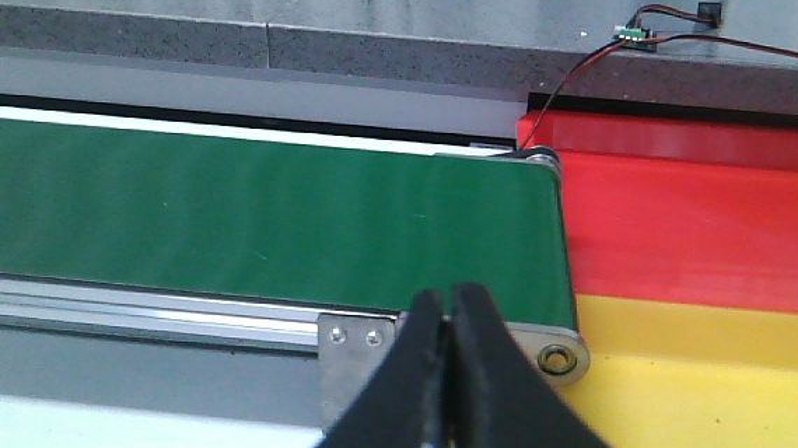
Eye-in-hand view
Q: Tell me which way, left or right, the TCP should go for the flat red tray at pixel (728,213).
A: right
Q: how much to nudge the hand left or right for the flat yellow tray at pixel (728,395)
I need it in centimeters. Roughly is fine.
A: 14 centimeters to the right
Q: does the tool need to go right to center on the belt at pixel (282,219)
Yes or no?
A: no
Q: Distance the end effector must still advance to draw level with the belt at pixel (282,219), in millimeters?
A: ~219 millimeters
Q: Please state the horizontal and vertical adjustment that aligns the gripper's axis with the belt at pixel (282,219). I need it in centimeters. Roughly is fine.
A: 9 centimeters to the left, then 8 centimeters down
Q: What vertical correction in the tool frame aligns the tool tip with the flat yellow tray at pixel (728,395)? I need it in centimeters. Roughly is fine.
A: 17 centimeters down
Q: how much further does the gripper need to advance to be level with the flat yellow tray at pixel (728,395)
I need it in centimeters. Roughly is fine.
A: ~19 centimeters
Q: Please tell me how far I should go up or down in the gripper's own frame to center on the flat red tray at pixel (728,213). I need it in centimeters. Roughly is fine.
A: 15 centimeters down
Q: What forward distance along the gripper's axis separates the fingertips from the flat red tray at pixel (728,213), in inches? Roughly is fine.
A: ~15 inches
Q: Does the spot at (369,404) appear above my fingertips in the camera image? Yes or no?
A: no
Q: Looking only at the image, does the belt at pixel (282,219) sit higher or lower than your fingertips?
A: higher
